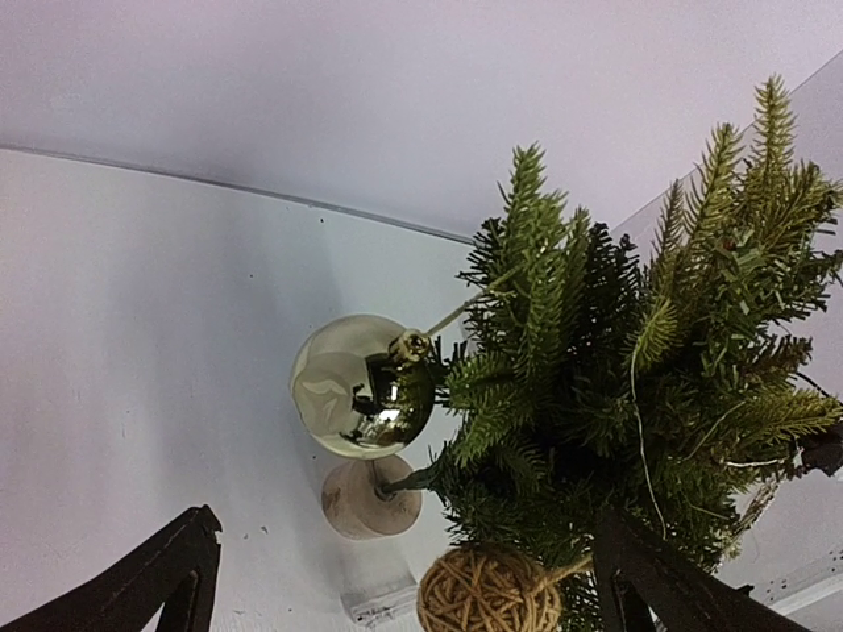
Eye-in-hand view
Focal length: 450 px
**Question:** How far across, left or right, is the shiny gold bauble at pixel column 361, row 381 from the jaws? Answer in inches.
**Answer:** 0.7 in left

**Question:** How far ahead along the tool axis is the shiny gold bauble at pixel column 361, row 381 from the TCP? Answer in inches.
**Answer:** about 2.7 in

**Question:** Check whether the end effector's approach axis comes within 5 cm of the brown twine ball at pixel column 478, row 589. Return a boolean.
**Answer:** false

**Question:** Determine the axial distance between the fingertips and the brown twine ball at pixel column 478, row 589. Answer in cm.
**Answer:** about 1.9 cm

